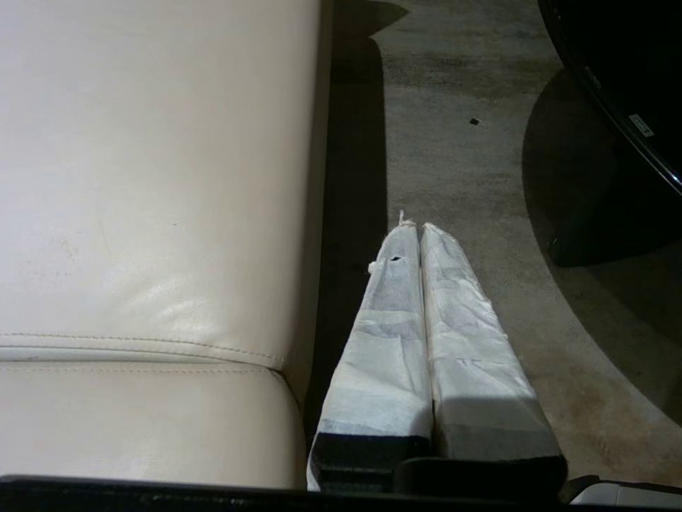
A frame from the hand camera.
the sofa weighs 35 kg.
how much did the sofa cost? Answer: i can't tell its price from a photo.
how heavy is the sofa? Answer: 35 kg
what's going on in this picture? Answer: a gripper with two fingers wrapped in whitish material points down at the floor, between a padded leather-look seat and a rounded glossy object.
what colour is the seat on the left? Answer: cream or beige
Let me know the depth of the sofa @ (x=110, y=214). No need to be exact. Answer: Around 326 mm.
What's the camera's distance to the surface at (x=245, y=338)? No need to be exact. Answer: Around 295 mm.
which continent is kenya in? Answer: kenya is in africa.
